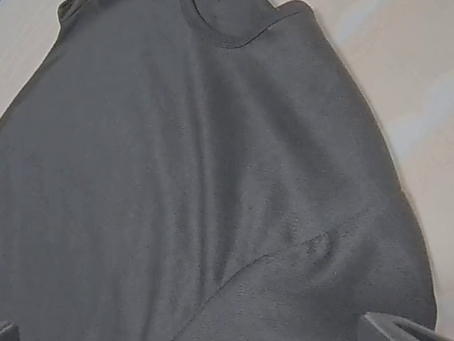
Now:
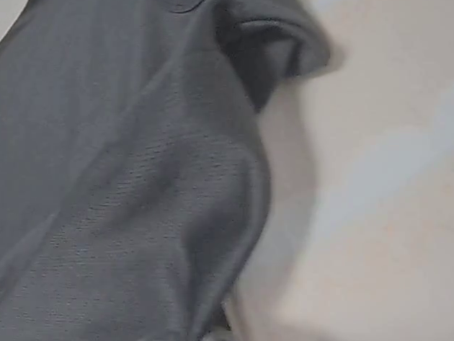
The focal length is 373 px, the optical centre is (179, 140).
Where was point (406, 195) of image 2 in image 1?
[411, 154]
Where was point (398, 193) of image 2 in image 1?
[406, 153]
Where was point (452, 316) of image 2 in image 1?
[448, 215]
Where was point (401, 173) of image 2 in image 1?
[406, 142]
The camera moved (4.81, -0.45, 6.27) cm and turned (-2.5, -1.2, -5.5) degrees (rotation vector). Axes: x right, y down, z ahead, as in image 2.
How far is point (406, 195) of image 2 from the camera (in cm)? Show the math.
In image 1: (411, 154)
Lens distortion: too large to triangulate
Estimated depth ~ 8.7 cm
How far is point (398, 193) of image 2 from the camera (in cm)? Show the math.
In image 1: (406, 153)
Lens distortion: too large to triangulate
Estimated depth ~ 8.9 cm
